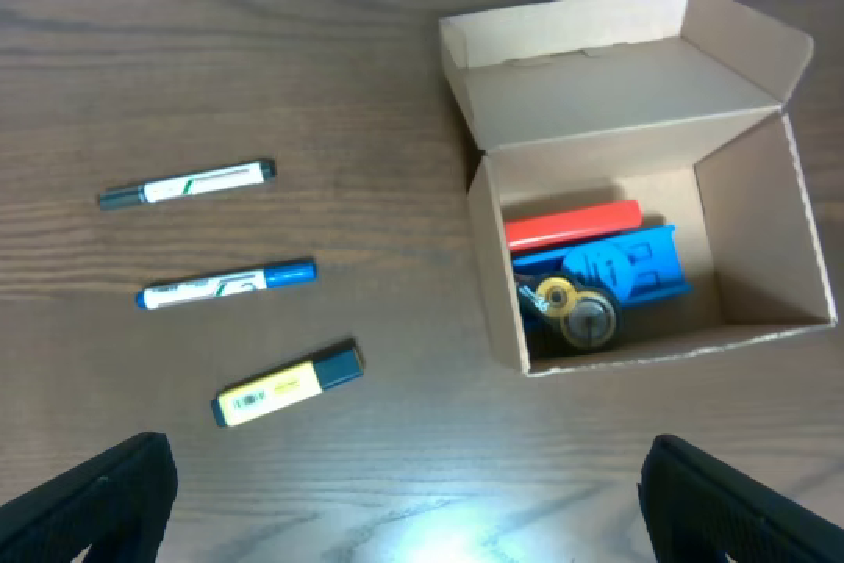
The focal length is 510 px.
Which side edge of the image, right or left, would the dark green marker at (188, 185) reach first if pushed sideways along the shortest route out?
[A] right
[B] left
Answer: B
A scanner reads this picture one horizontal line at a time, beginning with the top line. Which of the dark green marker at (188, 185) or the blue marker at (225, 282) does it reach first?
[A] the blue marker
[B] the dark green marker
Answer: B
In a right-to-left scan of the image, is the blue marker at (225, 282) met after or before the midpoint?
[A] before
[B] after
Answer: B
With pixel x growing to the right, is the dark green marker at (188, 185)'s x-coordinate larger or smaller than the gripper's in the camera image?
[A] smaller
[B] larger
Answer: A
